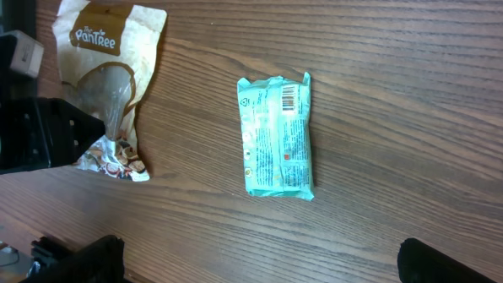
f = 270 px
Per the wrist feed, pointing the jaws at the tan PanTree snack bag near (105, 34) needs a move up.
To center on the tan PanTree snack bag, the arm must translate left.
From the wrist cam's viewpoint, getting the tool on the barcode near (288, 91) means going up.
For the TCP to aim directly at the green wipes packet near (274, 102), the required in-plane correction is 0.006 metres to the right and 0.002 metres up.
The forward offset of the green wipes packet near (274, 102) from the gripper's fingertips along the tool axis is 0.196 metres.
